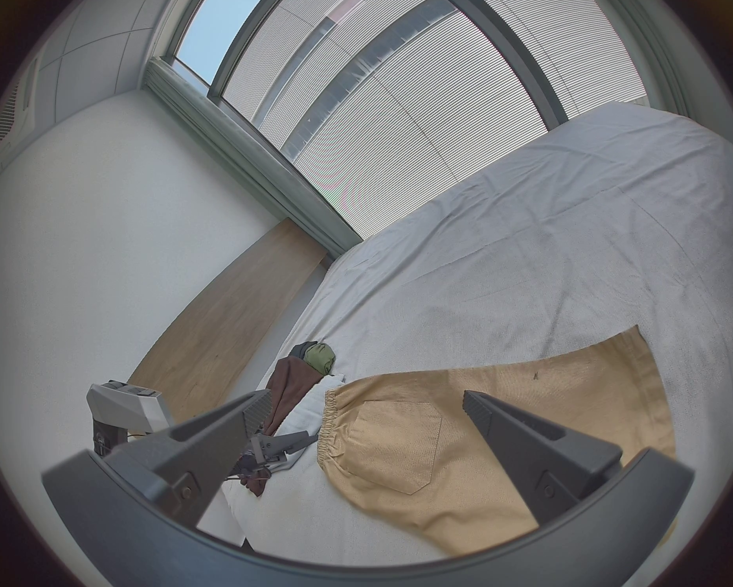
Give the depth of pixel column 415, row 116 relative to the camera. Answer in centimetres. Number only. 82.3
Which one is farther, camera-wise: pixel column 258, row 189 or pixel column 431, row 475? pixel column 258, row 189
Is pixel column 384, row 109 farther from the camera than pixel column 246, row 128? True or false? false
Find the distance between pixel column 331, row 191 and the camera. Answer in centimetres. Number only. 124.8
What distance separates pixel column 207, row 209 from the camera in centimetres? Number only. 100.1
Pixel column 246, row 128 to pixel column 415, row 116, how far in centimetres? Number only. 110.6
